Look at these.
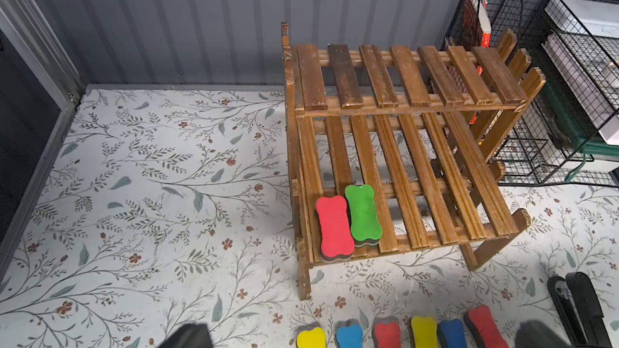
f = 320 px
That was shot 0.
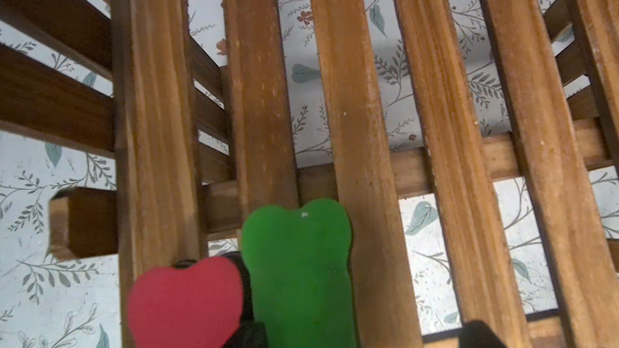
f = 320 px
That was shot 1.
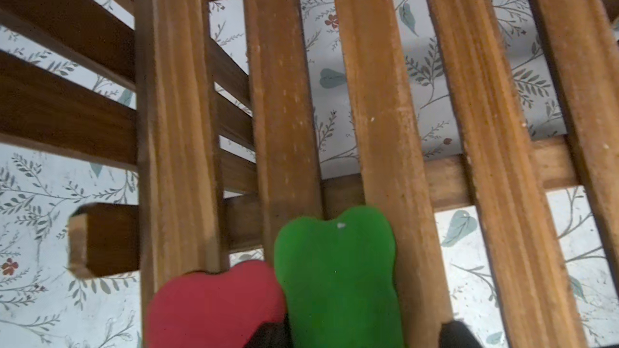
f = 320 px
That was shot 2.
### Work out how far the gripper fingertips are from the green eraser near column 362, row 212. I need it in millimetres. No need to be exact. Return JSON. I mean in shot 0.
{"result_mm": 294}

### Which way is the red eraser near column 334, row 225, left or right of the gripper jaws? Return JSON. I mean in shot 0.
{"result": "left"}

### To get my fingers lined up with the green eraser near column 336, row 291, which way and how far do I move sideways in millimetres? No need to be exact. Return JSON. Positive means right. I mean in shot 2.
{"right_mm": -7}

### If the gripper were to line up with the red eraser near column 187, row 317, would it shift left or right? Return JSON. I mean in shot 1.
{"result": "left"}

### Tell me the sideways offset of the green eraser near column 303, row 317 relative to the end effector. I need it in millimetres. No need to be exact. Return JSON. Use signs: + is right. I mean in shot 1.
{"right_mm": -17}

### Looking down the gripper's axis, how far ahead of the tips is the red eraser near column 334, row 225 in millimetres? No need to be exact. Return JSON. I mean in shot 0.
{"result_mm": 235}

